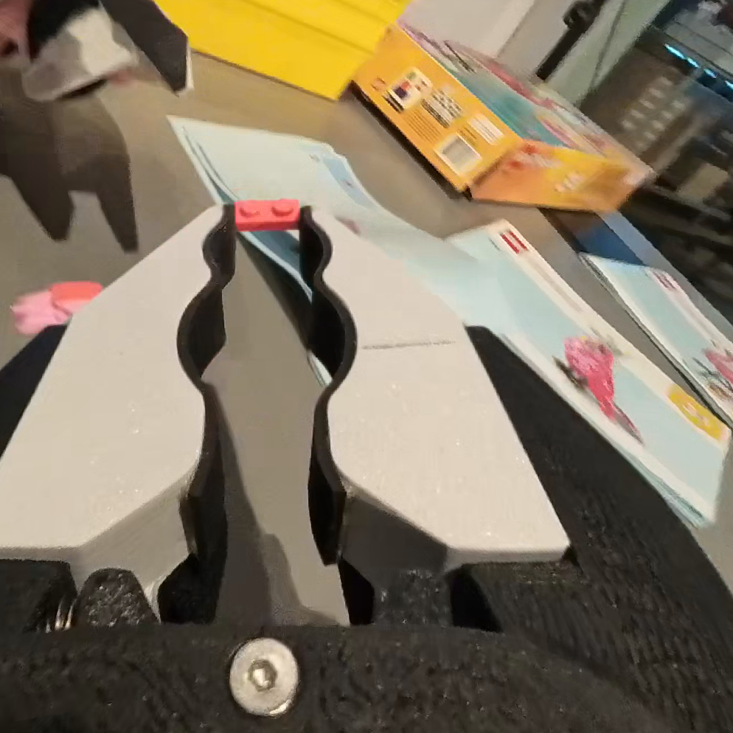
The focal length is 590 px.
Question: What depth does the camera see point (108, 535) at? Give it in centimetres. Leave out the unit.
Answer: 6.5

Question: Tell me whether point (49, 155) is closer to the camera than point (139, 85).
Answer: Yes.

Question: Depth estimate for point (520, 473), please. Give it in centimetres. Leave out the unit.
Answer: 7.9

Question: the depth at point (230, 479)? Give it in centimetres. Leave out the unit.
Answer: 19.9

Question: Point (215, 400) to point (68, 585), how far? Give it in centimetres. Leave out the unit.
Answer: 15.4

